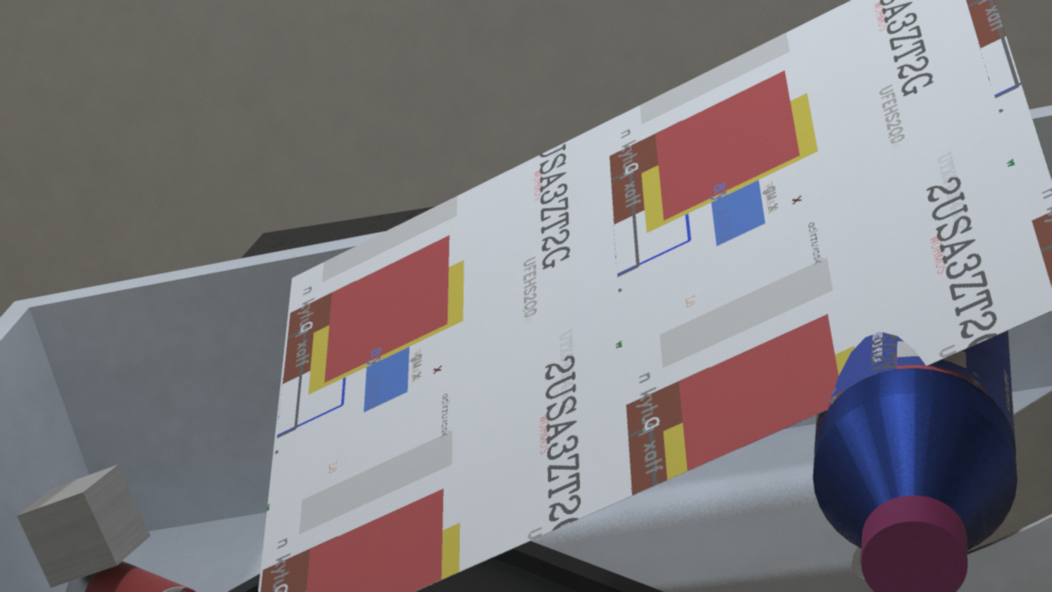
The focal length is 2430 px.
[request] Would the bottle seen at (917, 459) be farther from the viewpoint than the cube seen at (83, 526)? True or false?
[reply] false
[request] How far does the camera sit from pixel (738, 467)? Roughly is fine.
[reply] 102 cm
[request] Tell me how far into the scene pixel (873, 582) sits, measured from the camera. Roughly is fine.
[reply] 70 cm
[request] How far away does pixel (698, 194) sit from the point where this was shot? Roughly is fine.
[reply] 86 cm
[request] Out of pixel (1042, 533) and pixel (466, 576), which is closer in?
[reply] pixel (1042, 533)
